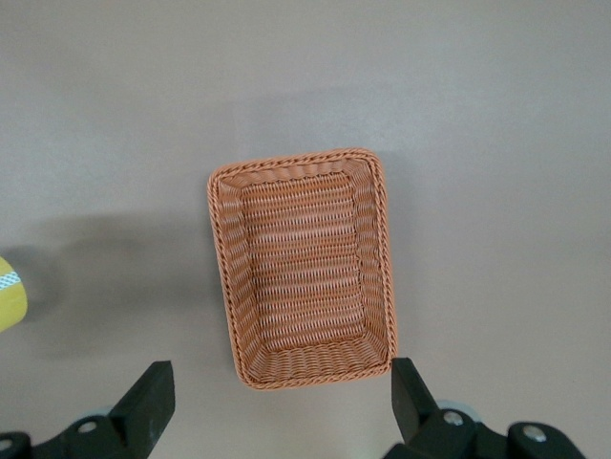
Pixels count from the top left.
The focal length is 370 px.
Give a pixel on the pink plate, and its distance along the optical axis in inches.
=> not in view
